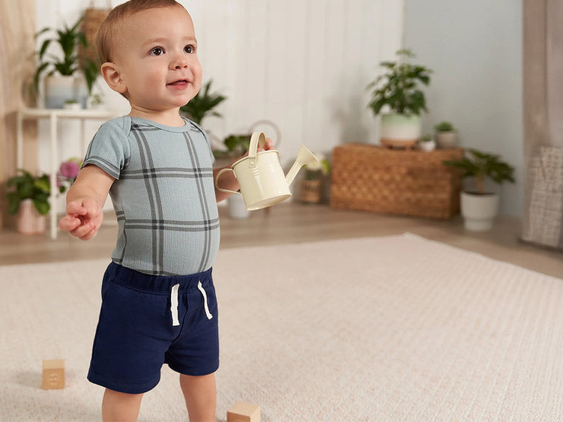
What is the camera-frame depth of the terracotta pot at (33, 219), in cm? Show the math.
Edges: (30, 199), (30, 235)
True span across the line of sight: about 14.4 cm
Span in the image = 235 - 199 = 36 px
Focal length: about 750 px
Depth = focal length * true span / span in the image = 750 * 14.4 / 36 = 300.0 cm
